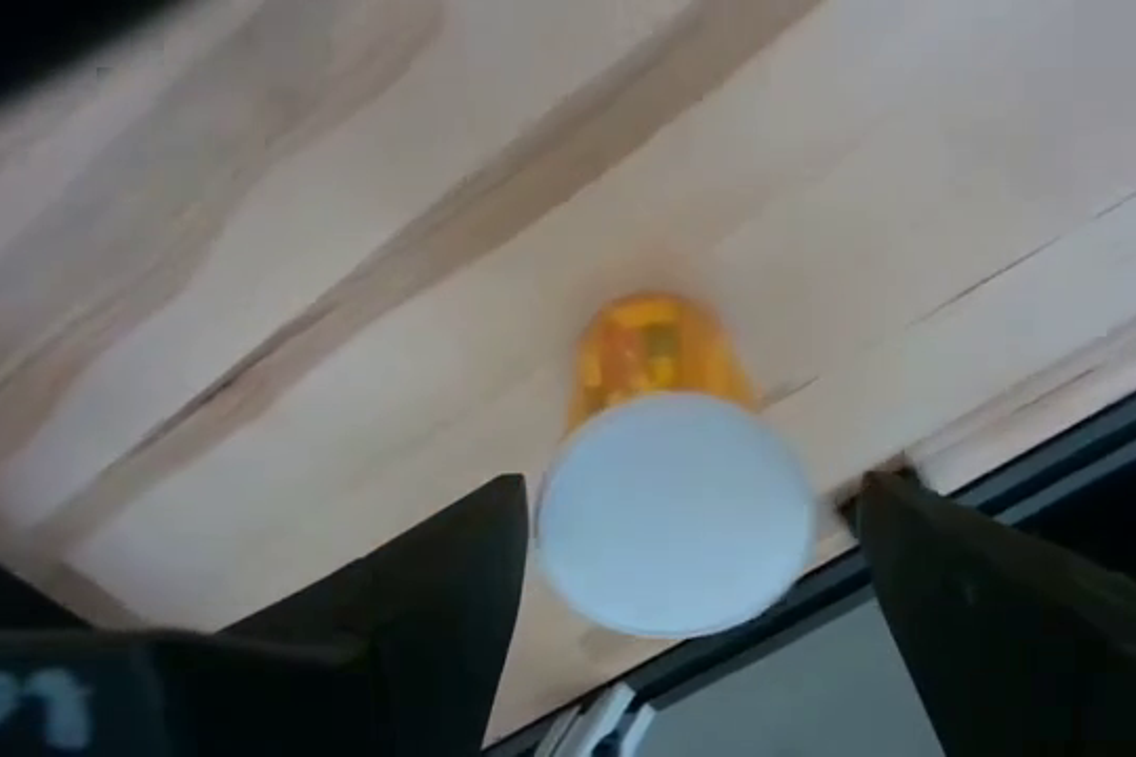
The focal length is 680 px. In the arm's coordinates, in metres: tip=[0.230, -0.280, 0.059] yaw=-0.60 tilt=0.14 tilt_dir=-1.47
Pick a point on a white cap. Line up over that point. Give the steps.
White cap: at (680, 507)
Where the gripper would land: (701, 499)
Gap right in the image ≈ -0.004 m
Gap up in the image ≈ -0.001 m
Image right, in the arm's axes = (cos(yaw), sin(yaw)) = (cos(-0.60), sin(-0.60)) = (0.825, -0.565)
Image up, in the arm's axes = (-sin(yaw), cos(yaw)) = (0.565, 0.825)
Move = gap right × image right + gap up × image up = -0.004 × (0.825, -0.565) + (-0.001) × (0.565, 0.825) = (-0.004, 0.001) m
New position = tip + move = (0.230, -0.280) + (-0.004, 0.001) = (0.226, -0.279) m
Length of the move = √((-0.004)² + 0.001²) = 0.004 m
Lined up already (within 0.02 m)? 0.004 < 0.02, so yes
